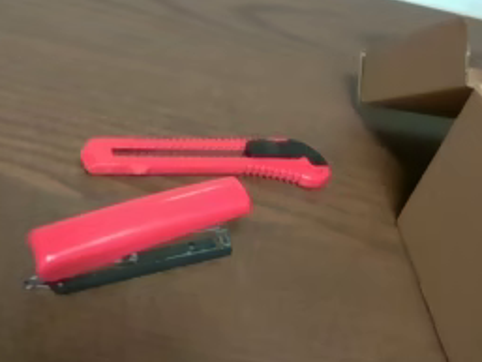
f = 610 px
Q1. If this photo were printed and then turned round through a full circle, which side would the red stapler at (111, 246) be on, left or right?
A) left
B) right
A1. A

Q2. For someone standing behind the camera and looking the same way, is the red stapler to their right or left?
A) left
B) right
A2. A

